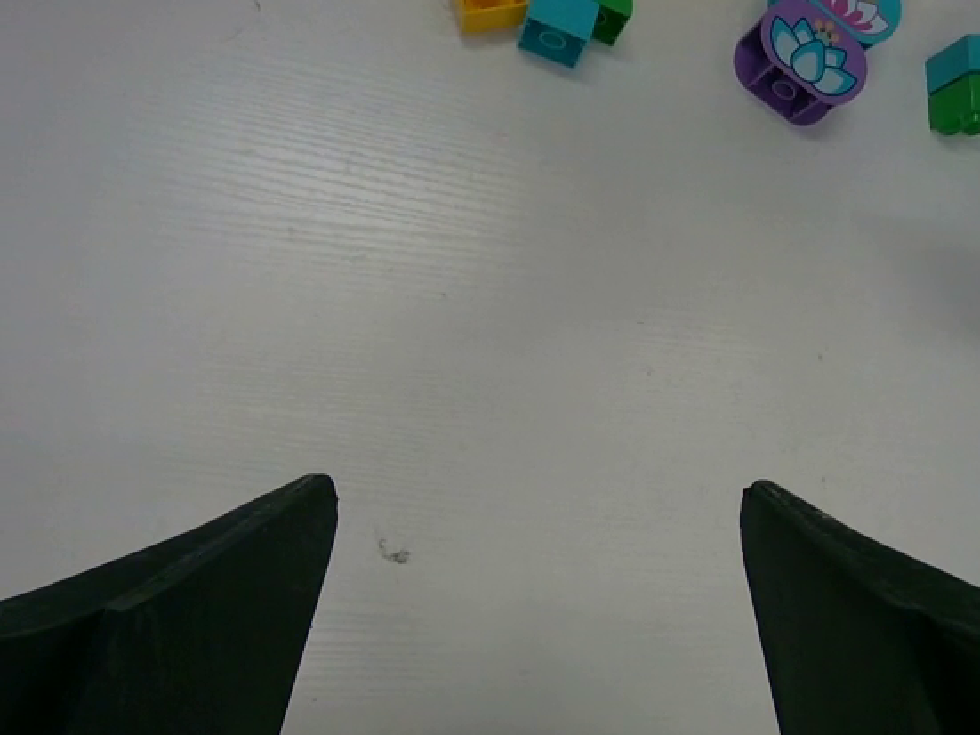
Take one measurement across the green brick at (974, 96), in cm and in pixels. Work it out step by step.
True size ≈ 3.1 cm
Opposite edges: (974, 75), (974, 134)
Size in pixels = 134 - 75 = 59 px
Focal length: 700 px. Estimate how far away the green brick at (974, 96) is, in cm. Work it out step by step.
Depth = focal length * true size / size in pixels = 700 * 3.1 / 59 = 36.8 cm
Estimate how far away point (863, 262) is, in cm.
38.8
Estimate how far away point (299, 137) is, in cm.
32.5
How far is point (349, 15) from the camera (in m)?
0.33
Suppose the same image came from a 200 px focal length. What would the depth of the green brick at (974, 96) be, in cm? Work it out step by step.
Depth = focal length * true size / size in pixels = 200 * 3.1 / 59 = 10.5 cm
